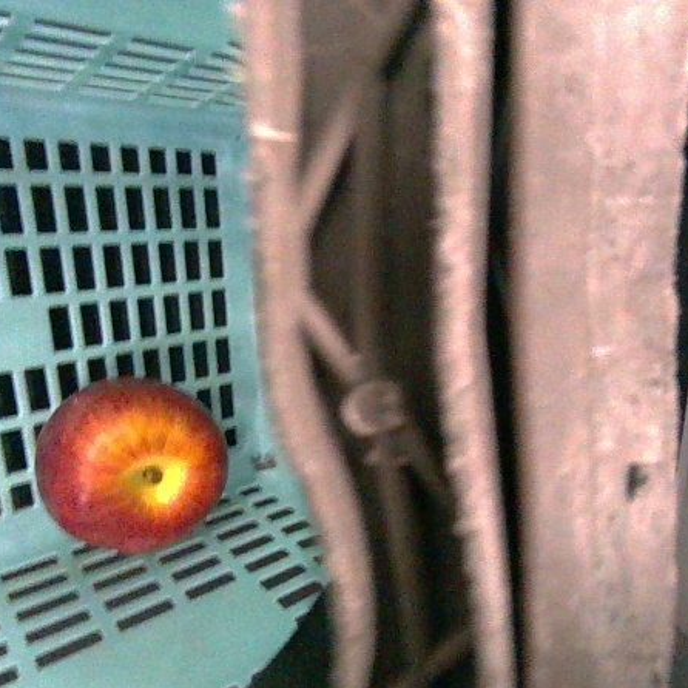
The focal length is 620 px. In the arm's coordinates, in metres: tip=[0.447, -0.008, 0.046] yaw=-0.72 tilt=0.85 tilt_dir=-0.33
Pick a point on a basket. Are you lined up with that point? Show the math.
Basket: pixel (85, 255)
Spot straight below the gripper: (7, 324)
Error right in the picture ≈ 0.034 m
Error up in the picture ≈ 0.029 m
Picture right, in the arm's axes = (cos(yaw), sin(yaw)) = (cos(-0.72), sin(-0.72)) = (0.752, -0.659)
Picture up, in the arm's axes = (-sin(yaw), cos(yaw)) = (0.659, 0.752)
Move = error right × picture right + error up × picture up = 0.034 × (0.752, -0.659) + 0.029 × (0.659, 0.752) = (0.045, -0.001) m
New position = tip + move = (0.447, -0.008) + (0.045, -0.001) = (0.492, -0.009) m
Length of the move = √(0.045² + (-0.001)²) = 0.045 m
Lined up (within 0.02 m)? 0.045 ≥ 0.02, so no
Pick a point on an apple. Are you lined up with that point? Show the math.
Apple: pixel (130, 451)
Spot straight below the gripper: (7, 324)
Error right in the picture ≈ 0.027 m
Error up in the picture ≈ -0.052 m
Picture right, in the arm's axes = (cos(yaw), sin(yaw)) = (cos(-0.72), sin(-0.72)) = (0.752, -0.659)
Picture up, in the arm's axes = (-sin(yaw), cos(yaw)) = (0.659, 0.752)
Move = error right × picture right + error up × picture up = 0.027 × (0.752, -0.659) + (-0.052) × (0.659, 0.752) = (-0.014, -0.057) m
New position = tip + move = (0.447, -0.008) + (-0.014, -0.057) = (0.433, -0.065) m
Length of the move = √((-0.014)² + (-0.057)²) = 0.059 m
Lined up (within 0.02 m)? 0.059 ≥ 0.02, so no
